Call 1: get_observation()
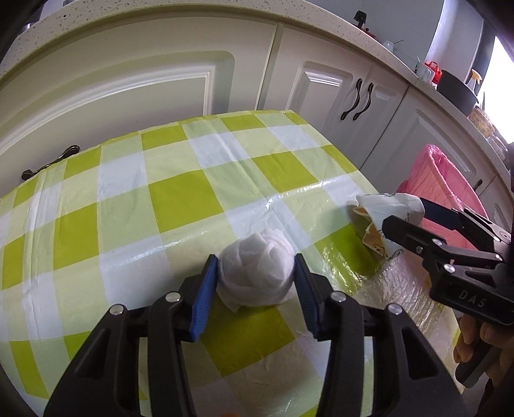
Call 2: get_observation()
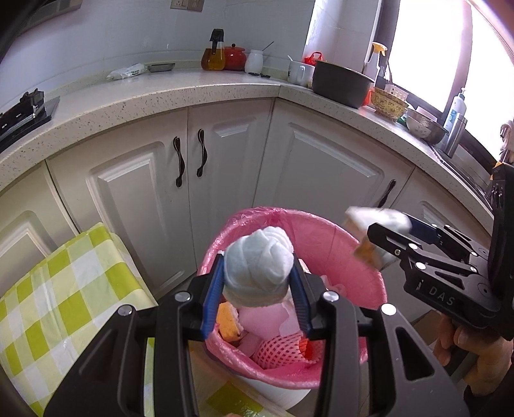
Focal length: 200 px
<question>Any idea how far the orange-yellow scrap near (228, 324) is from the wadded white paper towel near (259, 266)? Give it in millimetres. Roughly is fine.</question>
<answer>My estimate is 174 millimetres.</answer>
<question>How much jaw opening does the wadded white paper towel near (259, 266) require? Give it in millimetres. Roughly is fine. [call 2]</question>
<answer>39 millimetres wide.</answer>
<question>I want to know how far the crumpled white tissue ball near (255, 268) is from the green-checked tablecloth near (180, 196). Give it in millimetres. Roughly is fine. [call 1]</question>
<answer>Looks like 102 millimetres.</answer>
